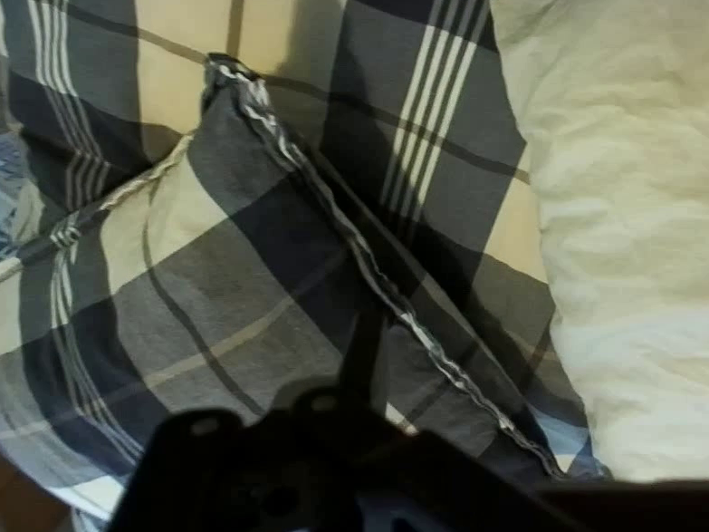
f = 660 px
what depth is pixel (210, 278) at
(Unit: centimeters)

50.7 centimetres

what depth is pixel (546, 411) at
(Unit: centimeters)

57.4 centimetres

what depth is pixel (483, 391) at
(Unit: centimeters)

55.3 centimetres

what depth is pixel (371, 100) at
(Unit: centimeters)

50.9 centimetres

what depth is pixel (539, 141) at
(Unit: centimeters)

41.2 centimetres

what depth is pixel (704, 8) at
(Unit: centimeters)

33.8 centimetres

How far away does pixel (401, 304) sit from the point where this was shot? (Unit: centimeters)

51.3 centimetres

